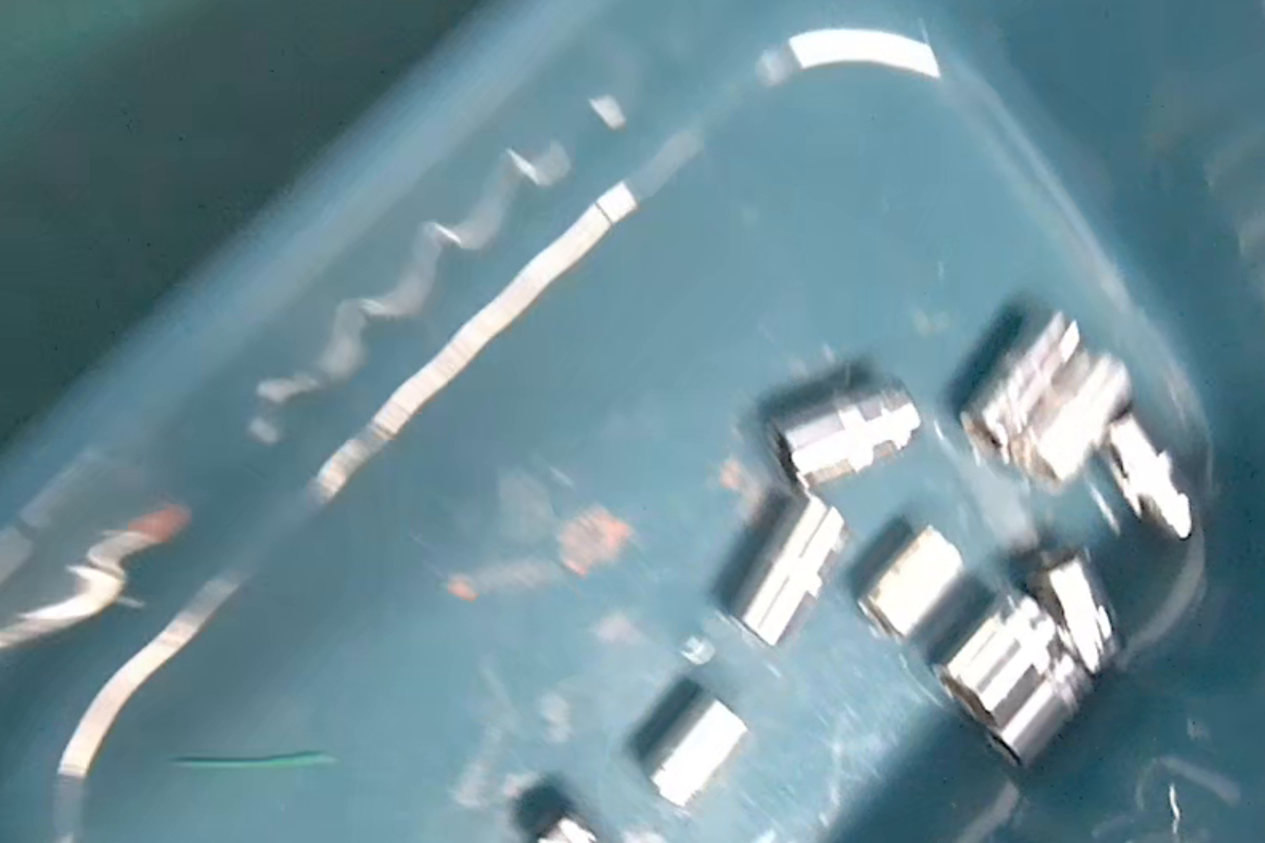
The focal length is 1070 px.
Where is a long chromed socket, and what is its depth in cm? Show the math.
Location: (803, 547)
Edge pixels: (756, 637), (825, 505)
Span in the image = √((825 − 756)² + (637 − 505)²) = 149 px
Actual span ≈ 2.7 cm
Distance from the camera = focal length × actual span ÷ span in the image = 1070 × 2.7 ÷ 149 = 19.4 cm
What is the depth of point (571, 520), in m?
0.193
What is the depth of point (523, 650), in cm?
19.3
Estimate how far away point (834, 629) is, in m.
0.207
